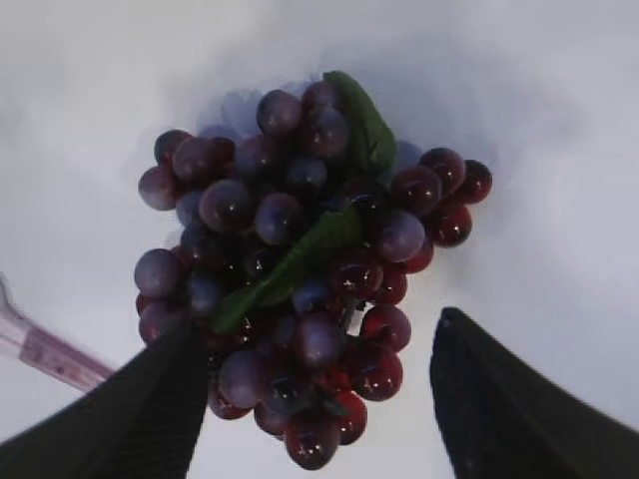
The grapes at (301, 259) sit 15.9 cm from the camera.
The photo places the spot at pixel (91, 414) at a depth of 7.5 cm.
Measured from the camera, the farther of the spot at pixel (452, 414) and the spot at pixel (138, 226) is the spot at pixel (138, 226).
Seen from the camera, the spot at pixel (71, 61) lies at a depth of 22.7 cm.
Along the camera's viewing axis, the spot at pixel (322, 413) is 16.4 cm out.
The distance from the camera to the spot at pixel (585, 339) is 21.7 cm.
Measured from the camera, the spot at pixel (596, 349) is 21.7 cm away.
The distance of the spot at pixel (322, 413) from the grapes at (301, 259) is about 5.2 cm.
